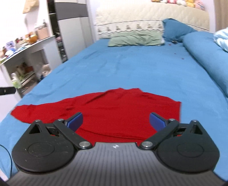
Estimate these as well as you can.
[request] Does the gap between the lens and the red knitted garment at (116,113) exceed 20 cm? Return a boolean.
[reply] True
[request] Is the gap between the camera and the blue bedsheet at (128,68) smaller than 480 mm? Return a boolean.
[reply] False
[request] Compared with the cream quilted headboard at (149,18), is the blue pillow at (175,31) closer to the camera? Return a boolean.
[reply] True
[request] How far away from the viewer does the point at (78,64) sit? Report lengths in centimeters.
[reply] 82 cm.
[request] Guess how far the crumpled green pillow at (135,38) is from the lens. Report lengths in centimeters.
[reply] 108 cm.
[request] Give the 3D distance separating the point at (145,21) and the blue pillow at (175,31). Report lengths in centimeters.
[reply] 46 cm.
